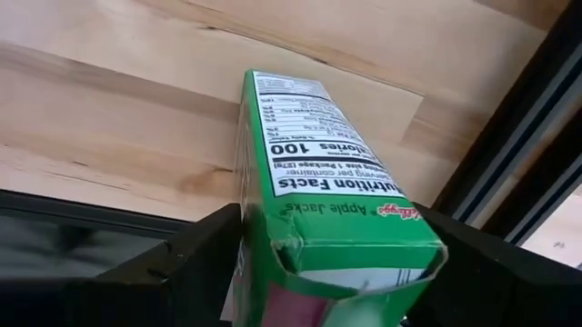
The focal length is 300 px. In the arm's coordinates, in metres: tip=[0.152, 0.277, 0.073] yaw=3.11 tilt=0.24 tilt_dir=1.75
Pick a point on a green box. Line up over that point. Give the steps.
Green box: pixel (342, 253)
Spot straight below the gripper: (306, 114)
Error right in the image ≈ -0.003 m
Error up in the image ≈ 0.026 m, after correcting for the viewing angle (in raw pixels, the point is below the landing spot)
Image right, in the arm's axes = (cos(yaw), sin(yaw)) = (cos(3.11), sin(3.11)) = (-1.000, 0.032)
Image up, in the arm's axes = (-sin(yaw), cos(yaw)) = (-0.032, -1.000)
Move = error right · image right + error up · image up = -0.003 · (-1.000, 0.032) + 0.026 · (-0.032, -1.000) = (0.002, -0.026) m
New position = tip + move = (0.152, 0.277) + (0.002, -0.026) = (0.154, 0.251) m
Distance to move = √(0.002² + (-0.026)²) = 0.026 m
Lined up to begin with (within 0.02 m)? 0.026 ≥ 0.02, so no
